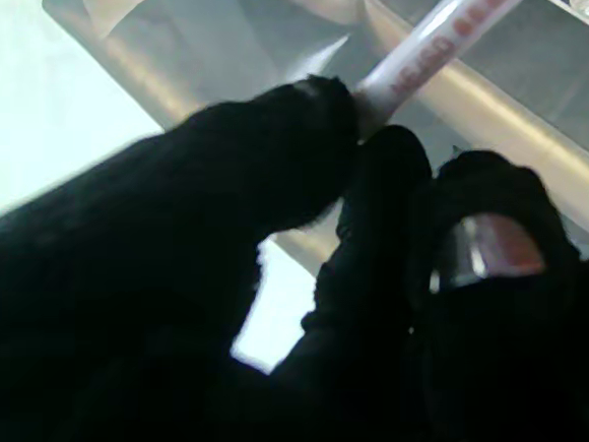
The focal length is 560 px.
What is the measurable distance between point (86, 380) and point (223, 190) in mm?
29

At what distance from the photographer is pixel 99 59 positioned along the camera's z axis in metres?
0.632

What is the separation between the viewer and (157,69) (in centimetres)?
59.8

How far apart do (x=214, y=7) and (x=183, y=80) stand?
8.0cm

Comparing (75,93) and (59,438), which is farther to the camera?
(75,93)

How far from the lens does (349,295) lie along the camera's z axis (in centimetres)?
11.3

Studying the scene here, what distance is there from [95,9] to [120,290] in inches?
25.55

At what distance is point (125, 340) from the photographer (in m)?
0.066

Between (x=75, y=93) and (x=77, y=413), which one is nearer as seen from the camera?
(x=77, y=413)

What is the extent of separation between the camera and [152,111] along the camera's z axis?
593mm

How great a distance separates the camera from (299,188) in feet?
0.292

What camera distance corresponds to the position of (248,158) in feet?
0.276

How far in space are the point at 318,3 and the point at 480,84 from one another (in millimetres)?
182

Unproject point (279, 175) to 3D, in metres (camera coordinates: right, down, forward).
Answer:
(-0.002, -0.007, 0.086)

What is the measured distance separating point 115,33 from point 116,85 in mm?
59

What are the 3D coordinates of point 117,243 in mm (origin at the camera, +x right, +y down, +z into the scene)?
(-20, 2, 71)

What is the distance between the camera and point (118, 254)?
7.0cm

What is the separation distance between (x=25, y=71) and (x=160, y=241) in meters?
0.681

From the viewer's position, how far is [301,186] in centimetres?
8.9

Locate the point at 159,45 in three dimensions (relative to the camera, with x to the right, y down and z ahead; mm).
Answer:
(-134, -182, 601)
